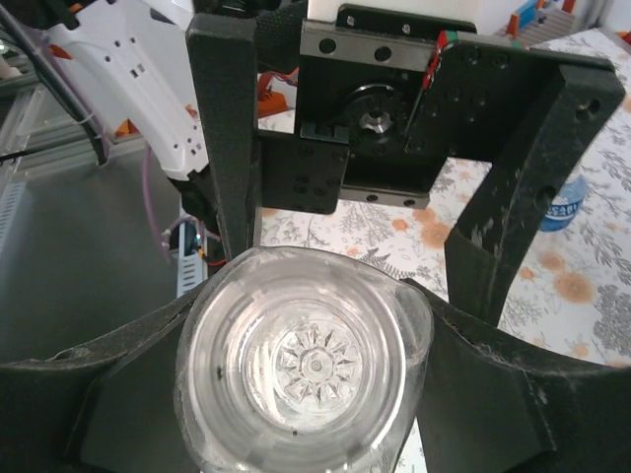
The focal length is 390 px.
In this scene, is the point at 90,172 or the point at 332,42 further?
the point at 90,172

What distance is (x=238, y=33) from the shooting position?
4.65 inches

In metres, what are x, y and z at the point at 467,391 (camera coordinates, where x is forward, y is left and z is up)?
(0.078, -0.030, -0.032)

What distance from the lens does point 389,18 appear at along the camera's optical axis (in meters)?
0.133

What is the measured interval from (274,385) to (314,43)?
0.113m

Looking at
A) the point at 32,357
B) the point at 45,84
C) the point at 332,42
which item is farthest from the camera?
the point at 45,84

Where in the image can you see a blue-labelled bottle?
[562,202]

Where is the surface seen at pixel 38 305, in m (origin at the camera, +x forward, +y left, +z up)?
(0.600, 0.436, -0.111)

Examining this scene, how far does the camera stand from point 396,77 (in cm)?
15.0

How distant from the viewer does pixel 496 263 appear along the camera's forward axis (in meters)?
0.150

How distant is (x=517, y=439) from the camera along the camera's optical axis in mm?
62

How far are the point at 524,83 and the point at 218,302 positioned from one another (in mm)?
126

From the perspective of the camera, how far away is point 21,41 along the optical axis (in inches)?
24.00

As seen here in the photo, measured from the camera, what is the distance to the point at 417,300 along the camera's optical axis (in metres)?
0.116

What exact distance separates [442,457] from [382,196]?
5.10 inches

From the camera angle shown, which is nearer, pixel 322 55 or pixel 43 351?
pixel 322 55

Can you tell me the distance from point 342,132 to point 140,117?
34.4 centimetres

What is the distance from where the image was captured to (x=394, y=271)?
52.4 centimetres
